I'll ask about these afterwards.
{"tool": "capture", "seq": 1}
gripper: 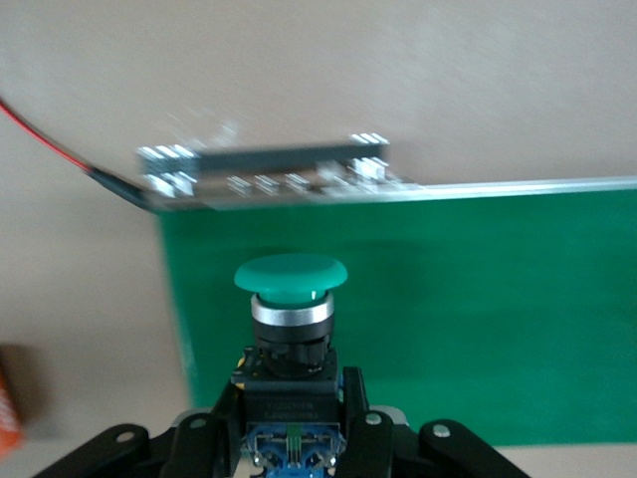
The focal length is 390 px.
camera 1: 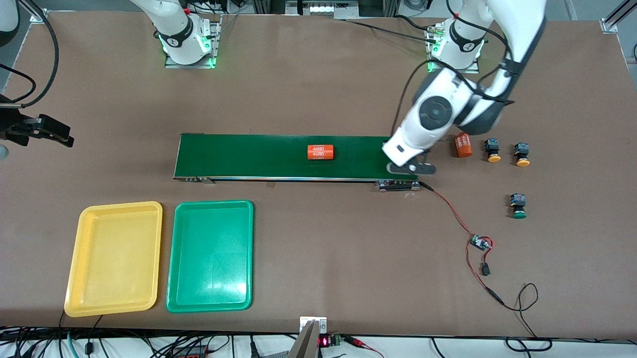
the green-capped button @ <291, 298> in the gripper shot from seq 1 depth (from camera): 14 cm.
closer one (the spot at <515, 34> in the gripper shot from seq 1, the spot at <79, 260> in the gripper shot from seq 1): The spot at <515, 34> in the gripper shot from seq 1.
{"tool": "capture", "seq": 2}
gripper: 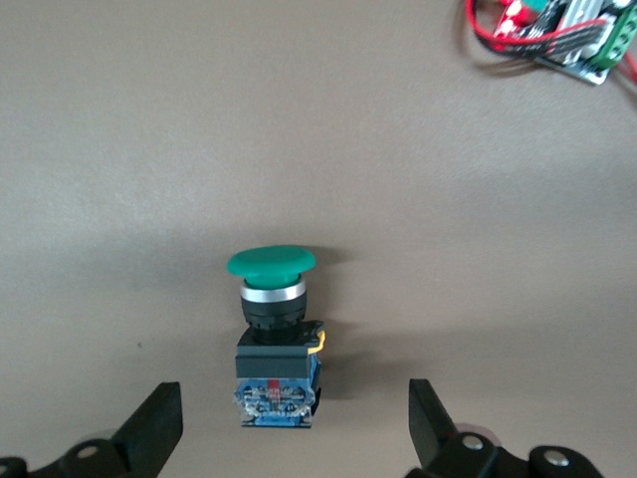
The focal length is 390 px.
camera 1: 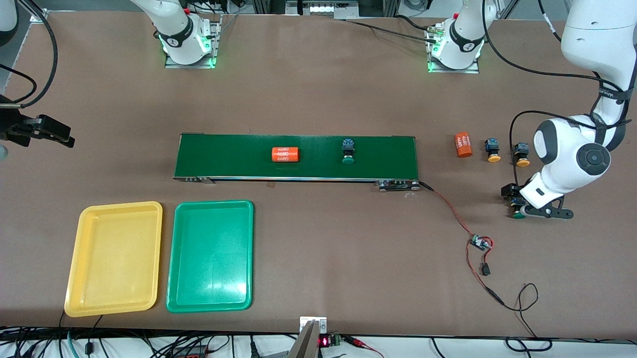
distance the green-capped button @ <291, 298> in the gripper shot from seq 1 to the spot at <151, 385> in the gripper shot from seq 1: 22 cm.
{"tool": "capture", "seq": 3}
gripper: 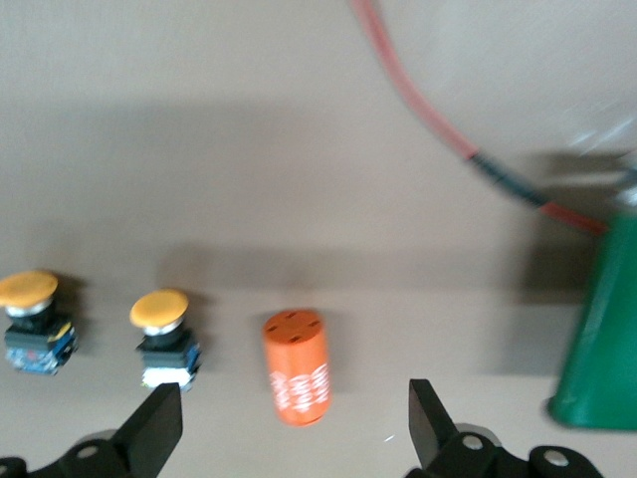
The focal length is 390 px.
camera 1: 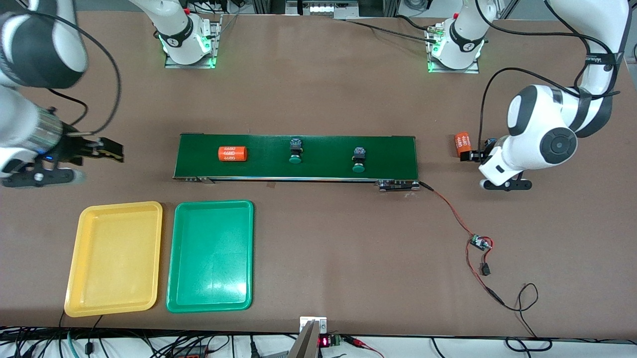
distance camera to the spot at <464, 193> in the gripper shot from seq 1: 18 cm.
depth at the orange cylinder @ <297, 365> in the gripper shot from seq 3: 27 cm.
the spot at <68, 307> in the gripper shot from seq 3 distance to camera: 31 cm.
